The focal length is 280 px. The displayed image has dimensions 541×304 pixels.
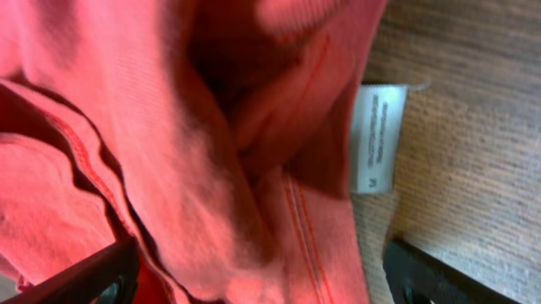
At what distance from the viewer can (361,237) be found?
9.8cm

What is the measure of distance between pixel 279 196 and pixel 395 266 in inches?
1.74

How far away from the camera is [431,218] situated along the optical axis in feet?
0.284

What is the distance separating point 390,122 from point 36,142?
0.129 metres

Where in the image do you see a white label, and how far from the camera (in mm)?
(376, 139), 81 mm

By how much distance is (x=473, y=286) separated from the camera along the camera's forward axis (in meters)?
0.062

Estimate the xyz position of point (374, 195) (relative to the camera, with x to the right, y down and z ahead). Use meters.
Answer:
(0.035, 0.015, 0.090)

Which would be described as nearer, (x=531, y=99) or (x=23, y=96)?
(x=531, y=99)

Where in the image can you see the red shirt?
(170, 143)

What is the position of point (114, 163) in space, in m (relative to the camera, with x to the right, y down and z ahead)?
(-0.054, 0.004, 0.096)

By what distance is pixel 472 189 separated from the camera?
0.260 feet

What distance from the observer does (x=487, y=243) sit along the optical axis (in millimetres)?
84

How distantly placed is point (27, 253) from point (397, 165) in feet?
0.539

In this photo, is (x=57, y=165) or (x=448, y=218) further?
(x=57, y=165)

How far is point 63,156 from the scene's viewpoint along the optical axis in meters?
0.104

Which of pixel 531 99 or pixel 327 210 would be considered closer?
pixel 531 99

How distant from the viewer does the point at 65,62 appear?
0.285 feet

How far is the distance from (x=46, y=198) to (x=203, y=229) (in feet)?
0.285

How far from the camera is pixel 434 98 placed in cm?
7.4
